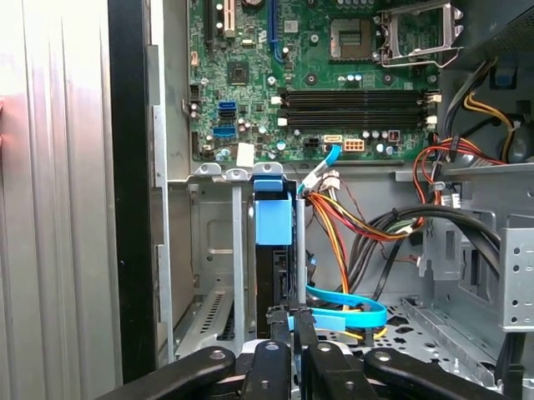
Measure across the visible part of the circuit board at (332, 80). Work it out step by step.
Physical size: about 24.5 cm
Edge pixels: (189, 80), (436, 80)
Apparent size = 436 - 189 = 247 px
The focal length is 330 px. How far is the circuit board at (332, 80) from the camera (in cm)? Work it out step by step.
Depth = focal length * physical size / apparent size = 330 * 24.5 / 247 = 32.7 cm
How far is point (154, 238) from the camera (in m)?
0.182
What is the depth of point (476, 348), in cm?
25.2
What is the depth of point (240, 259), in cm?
19.6
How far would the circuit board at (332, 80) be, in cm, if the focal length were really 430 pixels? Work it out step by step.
Depth = focal length * physical size / apparent size = 430 * 24.5 / 247 = 42.7 cm
